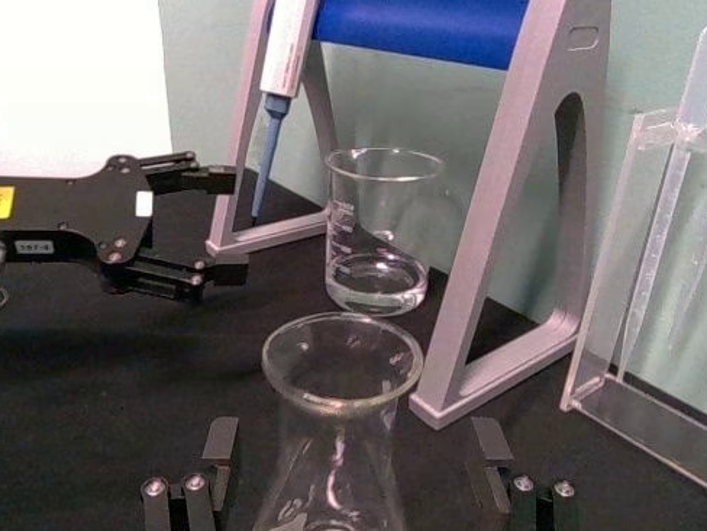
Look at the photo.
**Question:** How far into the scene is the spot at pixel (588, 401), counting from the camera? (in cm)
**Answer:** 36.7 cm

**Question:** Identify whichever of the flask at pixel (335, 464) and the spot at pixel (180, 99) lies farther from the camera.
**Answer:** the spot at pixel (180, 99)

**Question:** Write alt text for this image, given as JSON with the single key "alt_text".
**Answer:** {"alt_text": "A robot's view of a lab bench with clear labware, a pipette hanging from a stand, and a black robotic gripper on the left."}

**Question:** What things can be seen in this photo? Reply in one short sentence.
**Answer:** A flask, a beaker of clear liquid, a pipette on a stand, a clear rack and robot grippers are on or above a black surface.

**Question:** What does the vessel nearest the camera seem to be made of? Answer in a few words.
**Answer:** Clear glass

